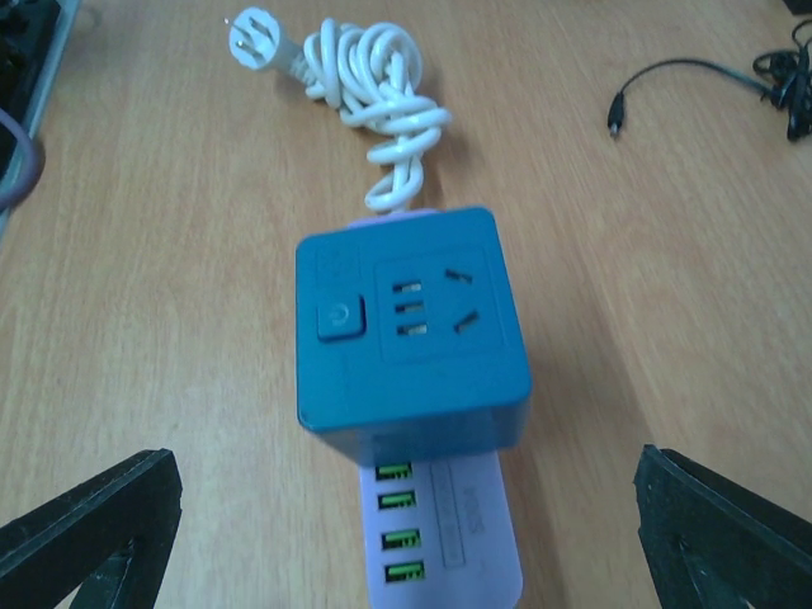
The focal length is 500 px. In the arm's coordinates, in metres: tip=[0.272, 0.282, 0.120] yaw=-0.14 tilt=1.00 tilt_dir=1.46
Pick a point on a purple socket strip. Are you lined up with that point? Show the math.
Purple socket strip: at (452, 539)
Spot straight below the gripper: (416, 530)
Error right in the picture ~ 0.011 m
Error up in the picture ~ -0.002 m
Picture right, in the arm's axes = (cos(yaw), sin(yaw)) = (cos(-0.14), sin(-0.14)) = (0.990, -0.140)
Picture up, in the arm's axes = (-sin(yaw), cos(yaw)) = (0.140, 0.990)
Move = error right * picture right + error up * picture up = 0.011 * (0.990, -0.140) + (-0.002) * (0.140, 0.990) = (0.011, -0.004) m
New position = tip + move = (0.272, 0.282) + (0.011, -0.004) = (0.283, 0.278) m
Length of the move = sqrt(0.011**2 + (-0.004)**2) = 0.012 m
Lined up (within 0.02 m)? 0.012 < 0.02, so yes
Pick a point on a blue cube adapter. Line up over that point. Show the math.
Blue cube adapter: at (406, 330)
Spot straight below the gripper: (416, 530)
Error right in the picture ~ -0.001 m
Error up in the picture ~ 0.041 m
Picture right, in the arm's axes = (cos(yaw), sin(yaw)) = (cos(-0.14), sin(-0.14)) = (0.990, -0.140)
Picture up, in the arm's axes = (-sin(yaw), cos(yaw)) = (0.140, 0.990)
Move = error right * picture right + error up * picture up = -0.001 * (0.990, -0.140) + 0.041 * (0.140, 0.990) = (0.005, 0.041) m
New position = tip + move = (0.272, 0.282) + (0.005, 0.041) = (0.277, 0.323) m
Length of the move = sqrt(0.005**2 + 0.041**2) = 0.041 m
Lined up before moving (within 0.02 m)? 0.041 >= 0.02, so no
